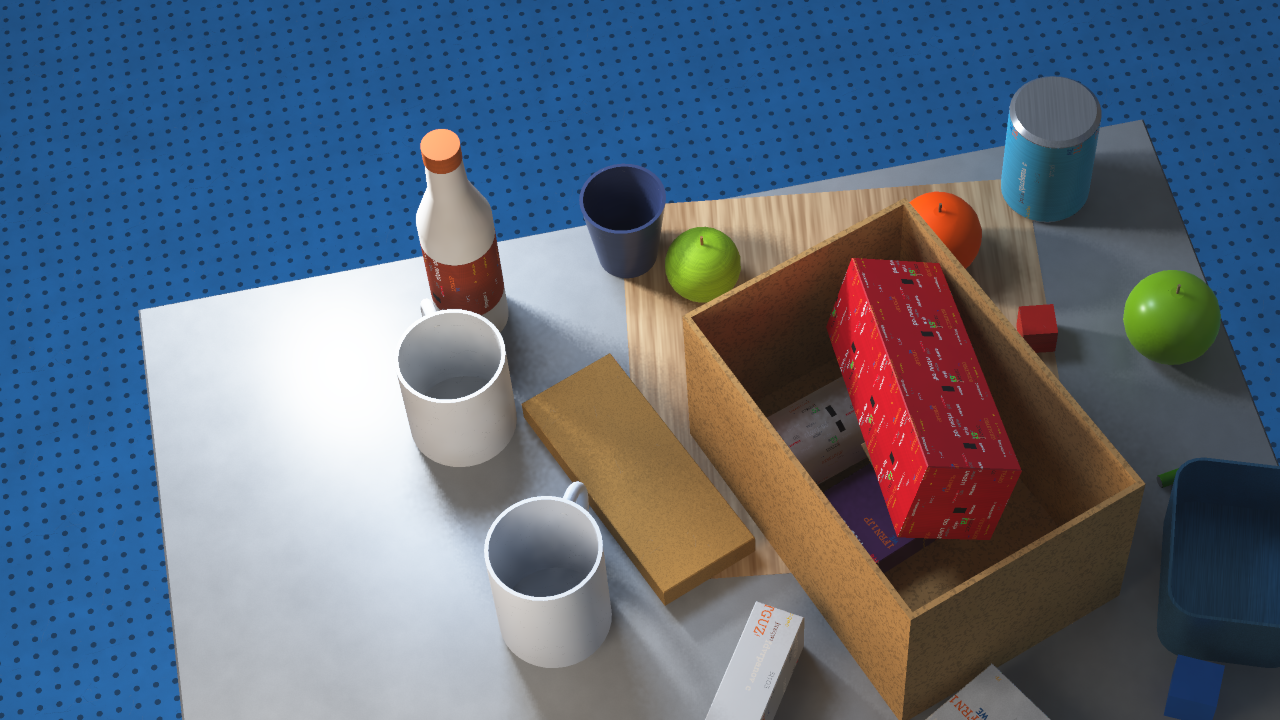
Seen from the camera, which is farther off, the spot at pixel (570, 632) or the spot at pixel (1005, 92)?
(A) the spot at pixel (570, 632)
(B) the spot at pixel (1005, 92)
(B)
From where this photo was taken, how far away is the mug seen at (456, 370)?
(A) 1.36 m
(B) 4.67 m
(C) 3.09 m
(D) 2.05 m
(D)
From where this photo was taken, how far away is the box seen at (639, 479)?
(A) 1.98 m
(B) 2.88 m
(A)
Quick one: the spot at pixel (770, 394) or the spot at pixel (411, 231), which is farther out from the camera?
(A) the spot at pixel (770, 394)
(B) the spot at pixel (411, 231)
(B)
